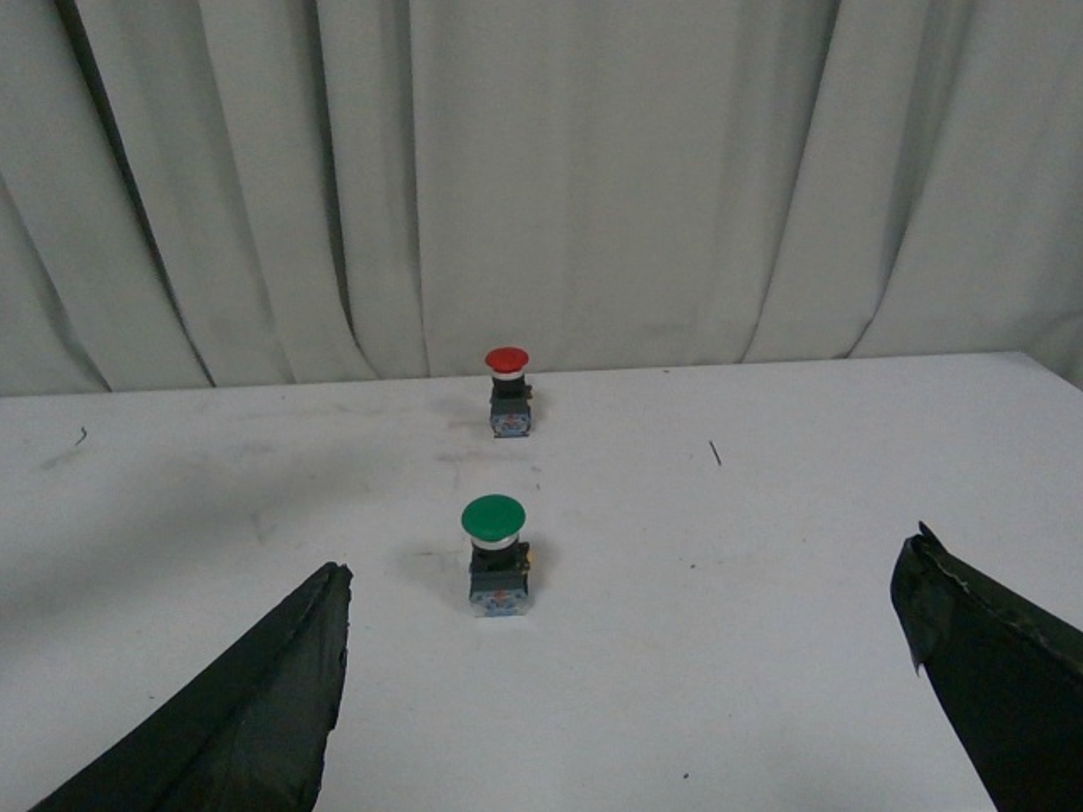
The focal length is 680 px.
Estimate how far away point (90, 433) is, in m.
0.639
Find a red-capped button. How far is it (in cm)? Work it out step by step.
Location: (505, 359)
Opposite edges: (486, 360), (528, 360)
Apparent span = 528 - 486 = 42 px
Real span ≈ 3.6 cm
Distance = focal length · real span / apparent span = 680 · 3.6 / 42 = 58.3 cm
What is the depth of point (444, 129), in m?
0.558
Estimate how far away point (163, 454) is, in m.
0.606
